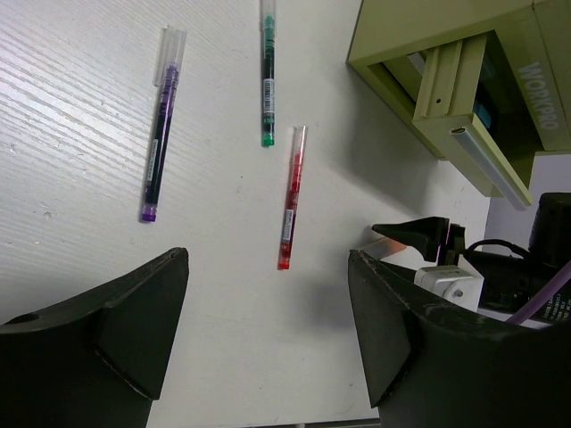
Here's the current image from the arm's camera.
estimated depth of the red pen @ column 288, row 201 - 34.2 centimeters
closer one (the green pen @ column 267, row 77, the point at column 119, row 258) - the point at column 119, row 258
range delta the point at column 438, row 94 minus the point at column 43, row 251 - 11.5 centimeters
point-to-point distance the purple pen @ column 159, row 134–the point at column 43, row 251 - 10.5 centimeters
